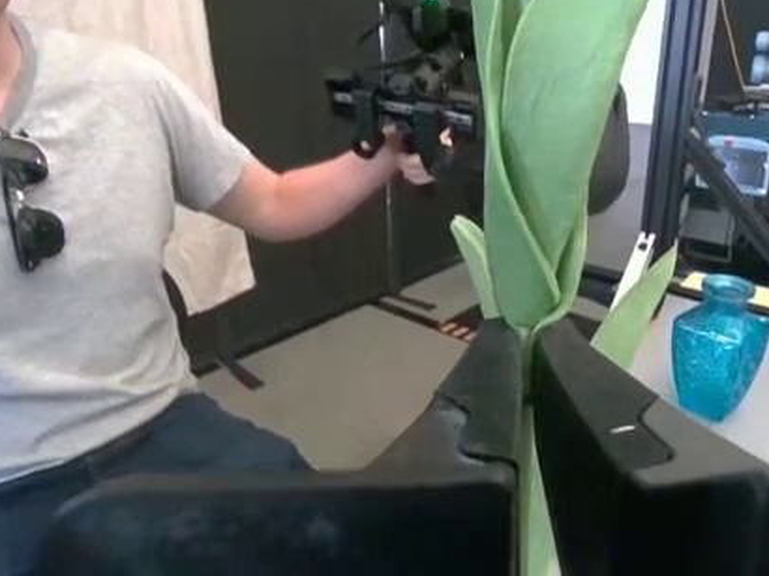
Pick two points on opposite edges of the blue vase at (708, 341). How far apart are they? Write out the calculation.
Physical size ≈ 8.2 cm
Endpoints: (674, 324), (758, 366)
Size in pixels = √((758 - 674)² + (366 - 324)²) = 94 px
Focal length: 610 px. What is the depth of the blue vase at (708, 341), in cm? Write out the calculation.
Depth = focal length × physical size / size in pixels = 610 × 8.2 / 94 = 53.2 cm
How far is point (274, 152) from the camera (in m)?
2.22
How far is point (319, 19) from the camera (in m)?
2.25
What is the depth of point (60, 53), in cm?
61.3
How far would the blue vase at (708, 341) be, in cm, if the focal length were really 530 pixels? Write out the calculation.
Depth = focal length × physical size / size in pixels = 530 × 8.2 / 94 = 46.2 cm
